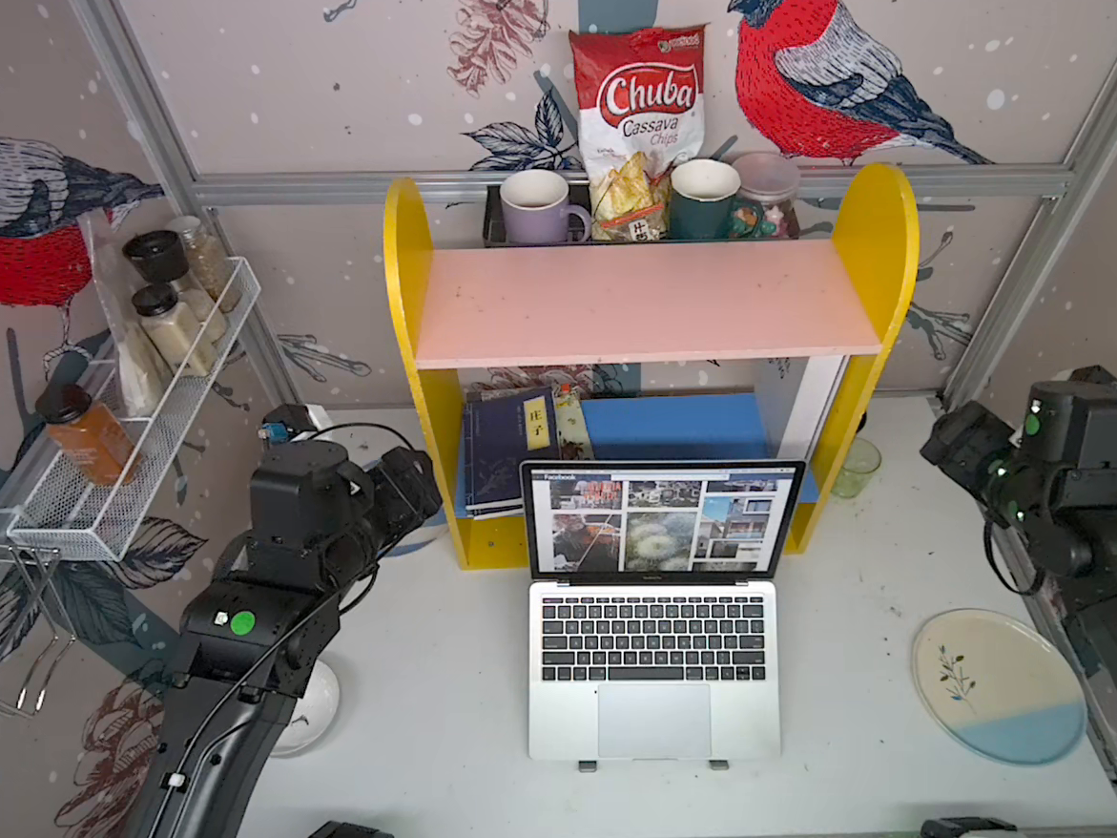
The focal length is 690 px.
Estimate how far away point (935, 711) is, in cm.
87.2
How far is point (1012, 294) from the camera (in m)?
1.077
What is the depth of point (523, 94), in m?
0.897
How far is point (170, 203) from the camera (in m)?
0.933
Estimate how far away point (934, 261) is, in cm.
110.1
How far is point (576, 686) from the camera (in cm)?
85.1
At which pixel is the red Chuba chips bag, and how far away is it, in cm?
(638, 91), 79.4 cm
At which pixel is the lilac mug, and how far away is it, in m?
(536, 209), 0.824 m
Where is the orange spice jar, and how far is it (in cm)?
(83, 429), 66.3 cm
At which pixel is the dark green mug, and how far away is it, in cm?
(701, 199), 80.9 cm
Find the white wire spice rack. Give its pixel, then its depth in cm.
(80, 500), 71.1 cm
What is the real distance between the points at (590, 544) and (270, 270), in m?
0.680
